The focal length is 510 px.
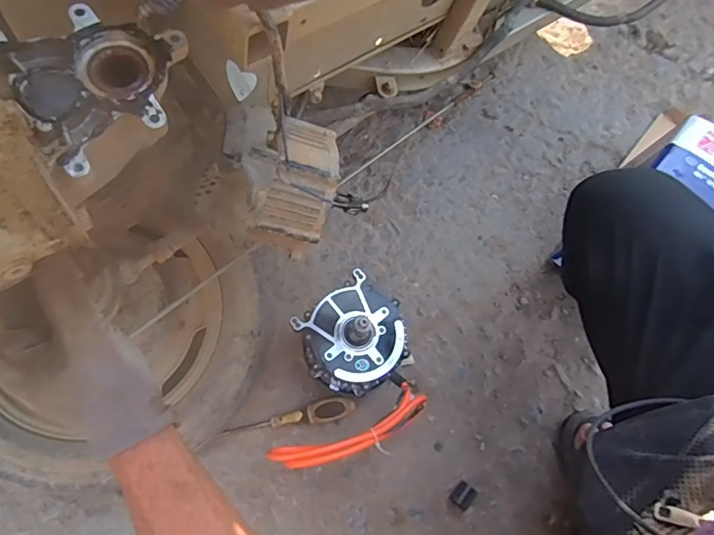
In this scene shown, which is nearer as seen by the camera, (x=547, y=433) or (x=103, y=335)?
(x=103, y=335)

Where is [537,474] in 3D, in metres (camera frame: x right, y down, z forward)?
(0.249, 0.289, 0.731)

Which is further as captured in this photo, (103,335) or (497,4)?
(497,4)

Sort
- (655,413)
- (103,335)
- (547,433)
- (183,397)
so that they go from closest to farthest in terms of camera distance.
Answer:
(103,335) < (655,413) < (183,397) < (547,433)

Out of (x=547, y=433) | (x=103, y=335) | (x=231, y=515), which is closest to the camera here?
(x=103, y=335)

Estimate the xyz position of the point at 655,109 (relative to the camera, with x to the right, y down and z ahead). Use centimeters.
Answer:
(54.3, -29.0, 98.6)

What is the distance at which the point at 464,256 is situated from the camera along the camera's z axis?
0.833 meters

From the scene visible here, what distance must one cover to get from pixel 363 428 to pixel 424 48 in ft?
1.832

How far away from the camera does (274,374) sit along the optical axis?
0.726 metres

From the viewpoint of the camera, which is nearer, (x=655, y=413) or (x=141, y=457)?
(x=141, y=457)

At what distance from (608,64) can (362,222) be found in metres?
0.590

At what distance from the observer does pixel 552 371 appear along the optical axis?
0.792 metres

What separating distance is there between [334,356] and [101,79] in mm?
416

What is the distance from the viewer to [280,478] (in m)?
0.684

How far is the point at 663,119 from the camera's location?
968 millimetres

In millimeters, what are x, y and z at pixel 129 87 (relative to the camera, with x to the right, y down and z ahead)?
(-147, -115, 313)

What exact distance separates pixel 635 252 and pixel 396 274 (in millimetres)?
360

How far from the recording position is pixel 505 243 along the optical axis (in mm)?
850

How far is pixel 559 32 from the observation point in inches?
39.67

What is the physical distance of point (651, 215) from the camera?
0.523 meters

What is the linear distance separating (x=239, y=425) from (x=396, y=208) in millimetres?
421

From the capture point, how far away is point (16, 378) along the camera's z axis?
0.283 meters

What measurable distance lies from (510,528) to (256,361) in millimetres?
409
